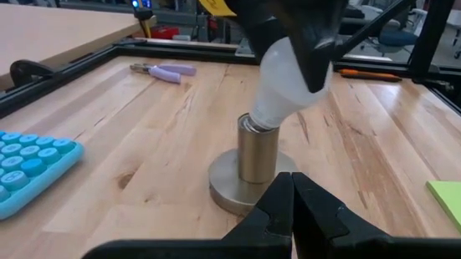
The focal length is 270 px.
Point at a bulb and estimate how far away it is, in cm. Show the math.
Location: (285, 97)
Edges: (260, 73), (311, 105)
Size in the image = sqrt((311 - 260)^2 + (105 - 73)^2) = 60 px
Physical size ≈ 4.6 cm
Distance = focal length * physical size / size in the image = 270 * 4.6 / 60 = 20.7 cm
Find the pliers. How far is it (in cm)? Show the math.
Location: (166, 72)
Edges: (142, 73), (195, 74)
Size in the image = sqrt((195 - 142)^2 + (74 - 73)^2) = 53 px
Physical size ≈ 10.7 cm
Distance = focal length * physical size / size in the image = 270 * 10.7 / 53 = 54.5 cm
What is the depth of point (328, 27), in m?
0.17
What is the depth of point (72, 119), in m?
0.39
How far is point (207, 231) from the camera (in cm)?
24.1
